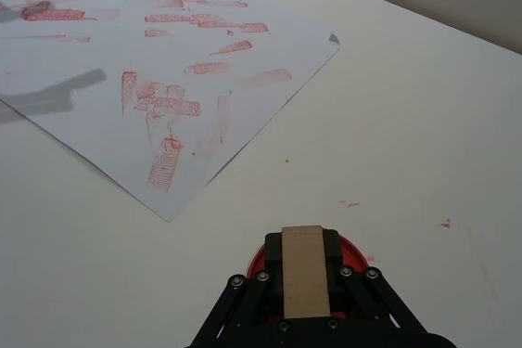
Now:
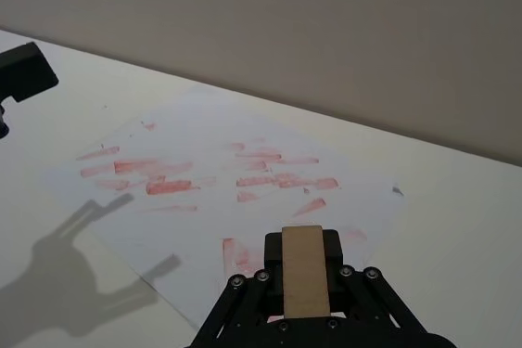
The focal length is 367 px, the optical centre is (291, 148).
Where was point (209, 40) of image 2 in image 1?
out of view
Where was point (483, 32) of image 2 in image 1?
out of view
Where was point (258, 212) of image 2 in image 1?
[169, 48]
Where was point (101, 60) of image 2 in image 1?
out of view
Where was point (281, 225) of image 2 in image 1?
[196, 63]
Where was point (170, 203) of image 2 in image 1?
[56, 31]
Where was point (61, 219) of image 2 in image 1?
out of view
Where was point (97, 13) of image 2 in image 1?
out of view
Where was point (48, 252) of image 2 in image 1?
out of view
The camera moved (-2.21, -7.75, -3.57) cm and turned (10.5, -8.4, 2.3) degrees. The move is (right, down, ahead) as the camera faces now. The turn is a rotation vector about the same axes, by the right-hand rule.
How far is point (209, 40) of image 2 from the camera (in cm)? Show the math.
Same point in image 1: out of view, so can't triangulate
Estimated depth ≈ 43.1 cm
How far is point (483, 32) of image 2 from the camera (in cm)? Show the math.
Same point in image 1: out of view, so can't triangulate
Estimated depth ≈ 30.5 cm
